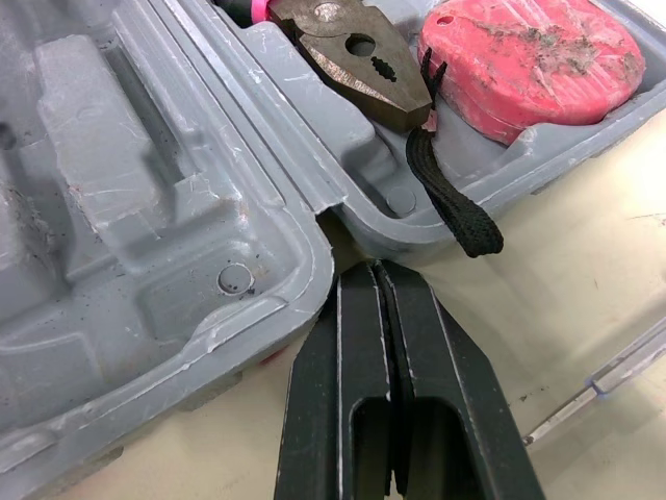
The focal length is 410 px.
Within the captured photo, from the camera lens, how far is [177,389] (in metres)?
0.068

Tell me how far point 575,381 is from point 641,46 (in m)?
0.103

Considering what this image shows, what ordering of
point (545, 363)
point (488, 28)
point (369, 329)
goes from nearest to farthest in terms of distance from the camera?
point (369, 329) → point (545, 363) → point (488, 28)

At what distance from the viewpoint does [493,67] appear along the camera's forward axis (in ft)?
0.357

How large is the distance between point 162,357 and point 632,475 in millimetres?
101

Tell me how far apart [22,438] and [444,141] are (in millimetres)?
113

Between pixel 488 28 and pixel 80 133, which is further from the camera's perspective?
pixel 488 28

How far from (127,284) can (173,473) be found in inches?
1.59

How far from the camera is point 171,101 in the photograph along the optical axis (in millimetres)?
102

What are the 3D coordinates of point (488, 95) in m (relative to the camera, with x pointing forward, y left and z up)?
(0.108, -0.042, 0.041)

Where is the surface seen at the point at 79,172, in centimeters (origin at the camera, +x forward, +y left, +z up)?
(9.0, 5.7, 1.7)

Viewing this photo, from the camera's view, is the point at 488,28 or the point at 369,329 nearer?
the point at 369,329

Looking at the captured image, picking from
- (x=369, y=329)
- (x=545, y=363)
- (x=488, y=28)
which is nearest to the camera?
(x=369, y=329)

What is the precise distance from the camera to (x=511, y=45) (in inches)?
4.48

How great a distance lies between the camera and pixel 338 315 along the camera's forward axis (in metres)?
0.077

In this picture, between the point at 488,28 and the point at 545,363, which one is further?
the point at 488,28

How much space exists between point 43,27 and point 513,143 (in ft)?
0.479

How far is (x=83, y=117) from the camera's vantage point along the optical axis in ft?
0.319

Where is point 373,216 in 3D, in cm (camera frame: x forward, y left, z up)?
(8.6, -0.9, 0.7)

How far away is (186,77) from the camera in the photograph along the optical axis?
4.02 inches

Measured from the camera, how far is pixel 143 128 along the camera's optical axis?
3.88 inches

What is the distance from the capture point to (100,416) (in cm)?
6.6

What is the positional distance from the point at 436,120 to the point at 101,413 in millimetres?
106
